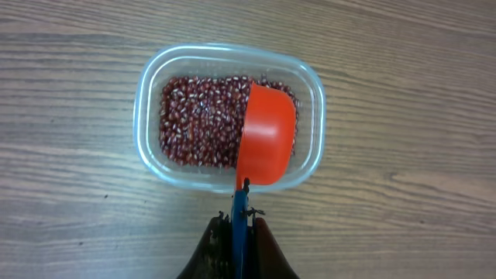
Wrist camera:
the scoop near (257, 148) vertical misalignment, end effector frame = up by 0.4 cm
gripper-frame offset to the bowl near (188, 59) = left by 4.9 cm, up by 4.4 cm and forward by 14.5 cm
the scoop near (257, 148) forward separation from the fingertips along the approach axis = 6.1 cm
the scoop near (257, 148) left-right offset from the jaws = right by 0.7 cm
